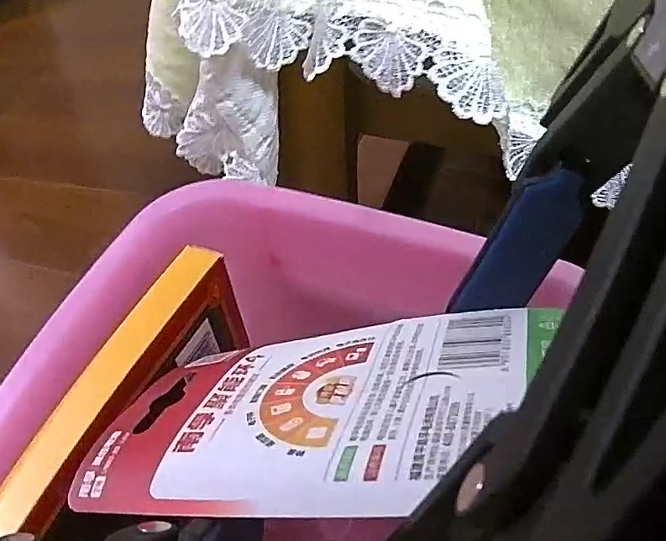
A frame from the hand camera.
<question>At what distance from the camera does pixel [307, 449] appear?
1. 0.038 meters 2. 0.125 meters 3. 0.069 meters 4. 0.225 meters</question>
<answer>2</answer>
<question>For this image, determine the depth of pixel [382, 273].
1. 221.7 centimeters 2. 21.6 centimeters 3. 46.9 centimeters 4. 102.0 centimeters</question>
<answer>2</answer>
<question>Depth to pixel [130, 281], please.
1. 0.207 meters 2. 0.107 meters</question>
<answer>1</answer>
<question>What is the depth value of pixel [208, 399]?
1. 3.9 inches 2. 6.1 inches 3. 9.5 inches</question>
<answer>2</answer>
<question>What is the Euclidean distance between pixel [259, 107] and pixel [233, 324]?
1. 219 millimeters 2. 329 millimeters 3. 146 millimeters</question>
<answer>1</answer>
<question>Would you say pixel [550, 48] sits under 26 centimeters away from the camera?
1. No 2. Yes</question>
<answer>1</answer>
